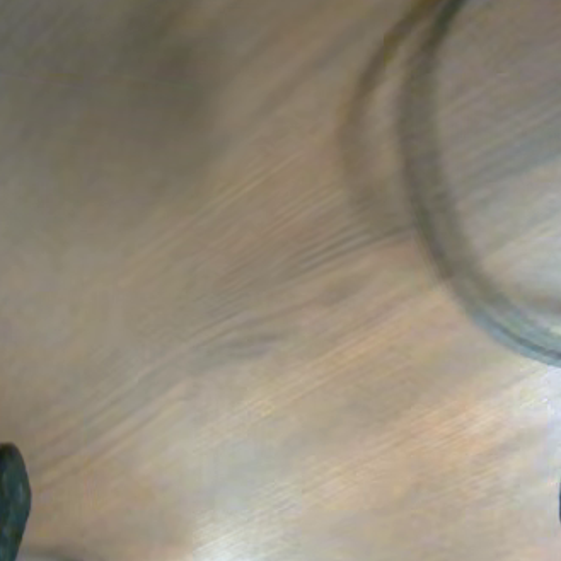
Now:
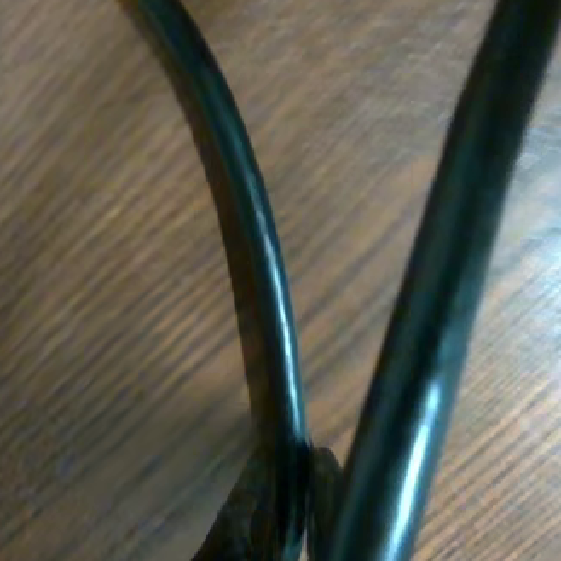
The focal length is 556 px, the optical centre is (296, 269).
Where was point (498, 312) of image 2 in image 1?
[173, 411]
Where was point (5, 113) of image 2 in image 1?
[37, 317]
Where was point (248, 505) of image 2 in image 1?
on the gripper
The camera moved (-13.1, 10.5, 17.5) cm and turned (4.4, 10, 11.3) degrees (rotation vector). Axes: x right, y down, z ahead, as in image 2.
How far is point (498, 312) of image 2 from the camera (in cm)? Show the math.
Match in image 1: (173, 411)
Lens distortion: small
With the camera's turn undone = (173, 411) rotated by (-4.4, -10, -11.3) degrees = (100, 499)
Parallax in x = 100 - 498 = -398 px
Pixels from centre = 100 - 296 = -196 px
Depth = (focal length * move right - pixels from centre * move ahead) / parallax = (556 * (-13.1) - (-196) * 17.5) / (-398) = (-7283.6 - (-3430)) / (-398) = -3853.6 / (-398) = 9.7 cm
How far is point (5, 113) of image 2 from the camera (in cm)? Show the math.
Match in image 1: (37, 317)
Lens distortion: small
With the camera's turn undone = (37, 317) rotated by (-4.4, -10, -11.3) degrees = (-76, 434)
Parallax in y = 434 - 113 = 321 px
Pixels from centre = 434 - 269 = 165 px
Depth = (focal length * move down - pixels from centre * move ahead) / parallax = (556 * 10.5 - 165 * 17.5) / 321 = (5838 - 2887.5) / 321 = 2950.5 / 321 = 9.2 cm
